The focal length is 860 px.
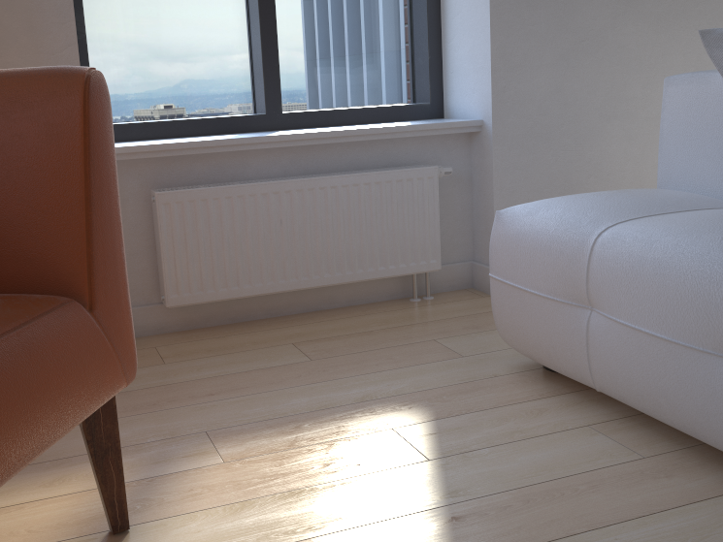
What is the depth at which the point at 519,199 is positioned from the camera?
2.96 m

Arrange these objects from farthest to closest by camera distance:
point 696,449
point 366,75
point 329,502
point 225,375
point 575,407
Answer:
point 366,75 → point 225,375 → point 575,407 → point 696,449 → point 329,502

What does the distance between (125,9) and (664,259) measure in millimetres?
1961

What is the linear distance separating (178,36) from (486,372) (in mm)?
1562

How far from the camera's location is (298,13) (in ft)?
9.92

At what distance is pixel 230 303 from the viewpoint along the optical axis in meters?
2.78

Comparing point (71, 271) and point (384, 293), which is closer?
point (71, 271)

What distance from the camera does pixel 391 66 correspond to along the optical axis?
3193 mm

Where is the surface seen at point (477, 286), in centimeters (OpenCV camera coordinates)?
(41, 5, 307)

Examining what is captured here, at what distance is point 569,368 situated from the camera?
2.00m

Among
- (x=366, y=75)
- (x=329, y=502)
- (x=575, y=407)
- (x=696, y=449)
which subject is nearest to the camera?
(x=329, y=502)

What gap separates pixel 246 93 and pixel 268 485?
1722mm

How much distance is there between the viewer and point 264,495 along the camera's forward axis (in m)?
1.61

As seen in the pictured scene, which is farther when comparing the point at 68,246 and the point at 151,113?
the point at 151,113

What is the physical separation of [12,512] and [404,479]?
0.73m

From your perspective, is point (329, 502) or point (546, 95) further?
point (546, 95)

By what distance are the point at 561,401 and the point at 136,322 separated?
1.35 meters

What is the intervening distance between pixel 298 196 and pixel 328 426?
38.7 inches

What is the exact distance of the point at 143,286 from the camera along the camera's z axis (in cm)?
268

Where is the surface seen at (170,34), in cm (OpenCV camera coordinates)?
(-65, -80, 287)

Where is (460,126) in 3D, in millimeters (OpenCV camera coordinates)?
(332, -486, 2894)

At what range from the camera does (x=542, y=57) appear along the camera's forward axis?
9.50 ft

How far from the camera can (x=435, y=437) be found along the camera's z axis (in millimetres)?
1833
